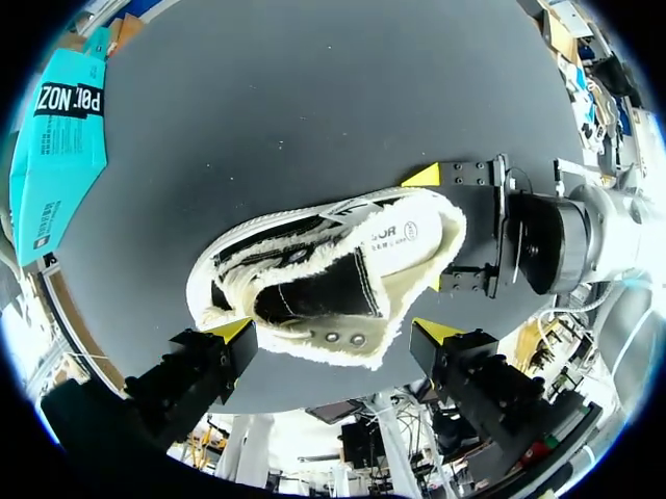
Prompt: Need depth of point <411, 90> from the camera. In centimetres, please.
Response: about 17.1cm

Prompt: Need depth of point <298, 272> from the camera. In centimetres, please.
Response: about 11.0cm

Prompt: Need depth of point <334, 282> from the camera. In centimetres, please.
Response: about 12.7cm

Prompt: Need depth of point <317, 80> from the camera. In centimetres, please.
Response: about 16.4cm

